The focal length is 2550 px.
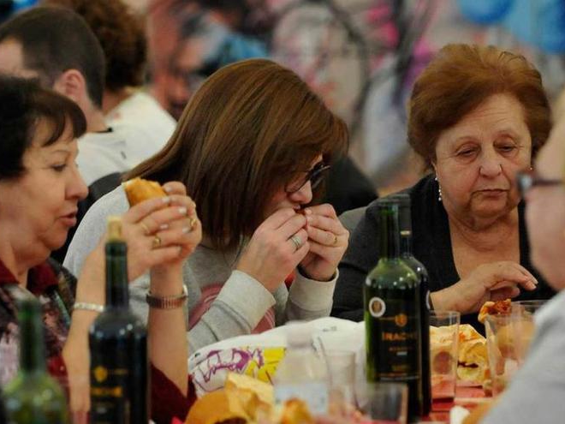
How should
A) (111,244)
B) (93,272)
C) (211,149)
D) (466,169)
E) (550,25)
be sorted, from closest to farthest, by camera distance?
1. (111,244)
2. (93,272)
3. (211,149)
4. (466,169)
5. (550,25)

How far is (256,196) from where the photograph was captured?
564cm

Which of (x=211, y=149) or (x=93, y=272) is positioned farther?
(x=211, y=149)

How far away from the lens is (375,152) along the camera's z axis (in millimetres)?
12708

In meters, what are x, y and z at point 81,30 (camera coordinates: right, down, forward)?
(-0.72, -0.65, 9.20)

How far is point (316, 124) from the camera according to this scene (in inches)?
223

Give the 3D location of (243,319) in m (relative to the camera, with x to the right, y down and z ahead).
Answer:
(-0.08, 0.22, 5.35)

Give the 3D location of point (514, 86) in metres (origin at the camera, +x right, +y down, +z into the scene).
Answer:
(0.60, -0.32, 6.64)

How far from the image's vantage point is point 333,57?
497 inches

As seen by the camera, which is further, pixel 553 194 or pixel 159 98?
pixel 159 98

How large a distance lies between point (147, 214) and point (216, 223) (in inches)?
48.0

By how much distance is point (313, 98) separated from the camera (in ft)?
18.9

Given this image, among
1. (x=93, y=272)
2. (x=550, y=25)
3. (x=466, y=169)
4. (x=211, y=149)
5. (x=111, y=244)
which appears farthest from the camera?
(x=550, y=25)

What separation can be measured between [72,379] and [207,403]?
1.04 ft

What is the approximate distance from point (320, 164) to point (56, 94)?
3.40 ft

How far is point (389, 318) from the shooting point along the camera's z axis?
433cm

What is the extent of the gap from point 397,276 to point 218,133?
133cm

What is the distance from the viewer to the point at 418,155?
6969 millimetres

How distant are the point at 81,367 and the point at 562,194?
1054mm

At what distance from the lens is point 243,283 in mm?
5429

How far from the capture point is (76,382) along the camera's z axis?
395cm

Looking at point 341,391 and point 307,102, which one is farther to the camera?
point 307,102

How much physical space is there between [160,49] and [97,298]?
333 inches
